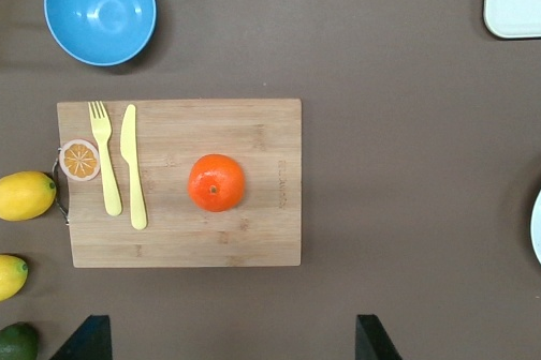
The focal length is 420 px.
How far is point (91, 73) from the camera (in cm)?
56.1
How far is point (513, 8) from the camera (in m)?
0.545
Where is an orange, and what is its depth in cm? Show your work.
Location: (216, 179)
Edge pixels: (216, 154), (216, 211)
Size in the image = 211 - 154 = 57 px
Physical size ≈ 7.3 cm
Depth = focal length * physical size / size in the image = 420 * 7.3 / 57 = 53.8 cm
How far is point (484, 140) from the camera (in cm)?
57.8
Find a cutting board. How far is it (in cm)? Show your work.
Location: (256, 131)
Edge pixels: (68, 184), (301, 182)
Size in the image = sqrt((301 - 68)^2 + (184 - 182)^2) = 233 px
Physical size ≈ 32.2 cm
Depth = focal length * physical size / size in the image = 420 * 32.2 / 233 = 58.0 cm
